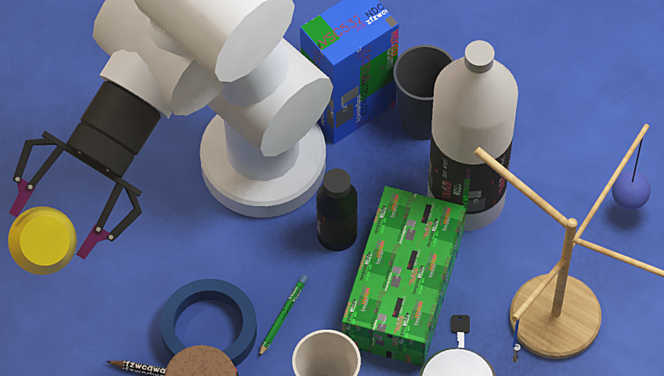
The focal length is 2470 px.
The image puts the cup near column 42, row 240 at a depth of 2.46 meters.
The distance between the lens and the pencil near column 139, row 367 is 2.68 meters.
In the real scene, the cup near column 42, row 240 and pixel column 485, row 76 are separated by 0.48 meters, point to point.
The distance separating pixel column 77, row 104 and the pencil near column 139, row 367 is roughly 0.35 meters.
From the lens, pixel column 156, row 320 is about 2.71 meters away.
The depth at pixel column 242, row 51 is 2.41 meters.
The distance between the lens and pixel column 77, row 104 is 2.84 meters.
